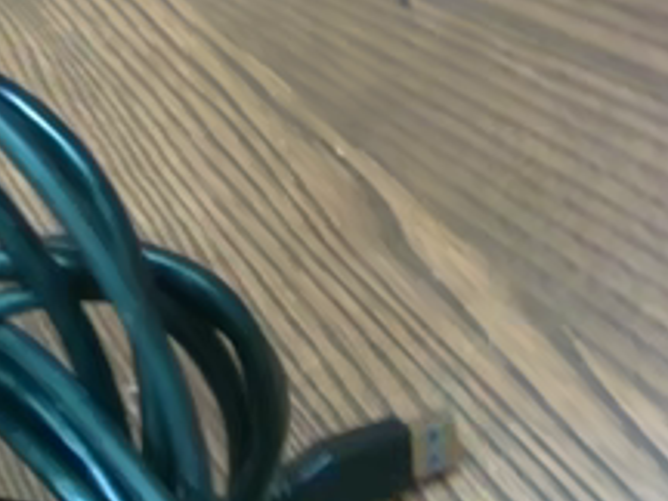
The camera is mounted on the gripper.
Q1. Find out if point 533,214 is farther than 130 millimeters from the camera
A1. Yes.

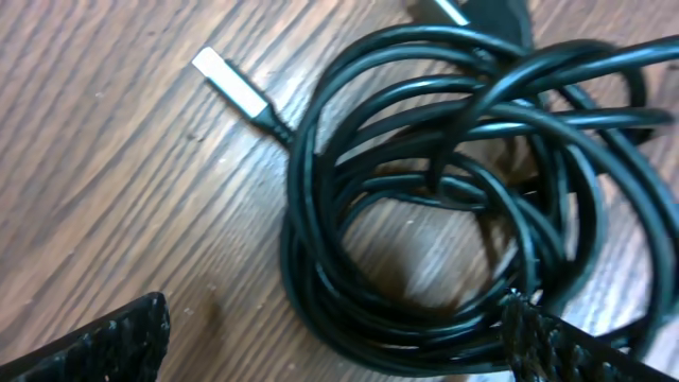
Q2. Find out if the silvery plug at 229,82 is farther than 200 millimeters from the camera
A2. No.

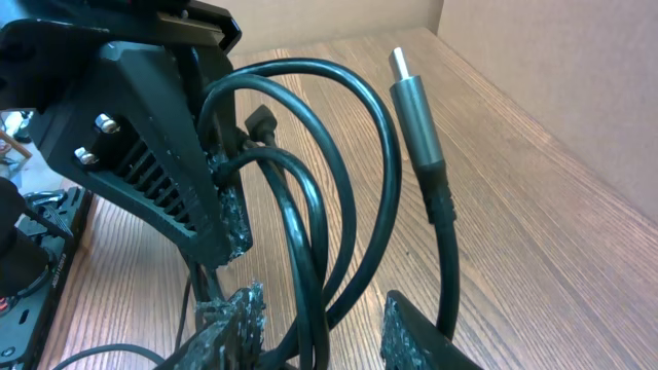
Q3. Find out if the silvery plug at 404,71 is farther than 200 millimeters from the camera
A3. No.

